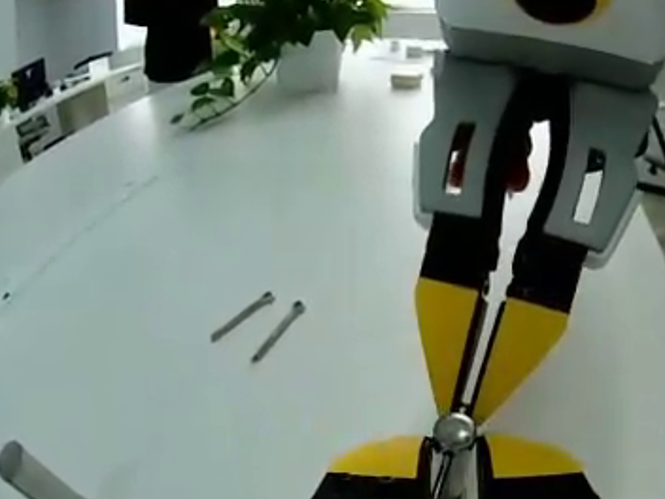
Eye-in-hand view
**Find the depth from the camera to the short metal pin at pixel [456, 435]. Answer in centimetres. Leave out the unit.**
10.8

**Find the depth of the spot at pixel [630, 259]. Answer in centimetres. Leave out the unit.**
25.6

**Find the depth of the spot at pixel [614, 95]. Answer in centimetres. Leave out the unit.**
10.3

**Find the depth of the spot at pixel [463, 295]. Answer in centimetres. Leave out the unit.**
11.8

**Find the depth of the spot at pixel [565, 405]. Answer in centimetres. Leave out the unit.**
16.8

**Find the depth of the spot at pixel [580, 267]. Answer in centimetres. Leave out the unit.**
10.4

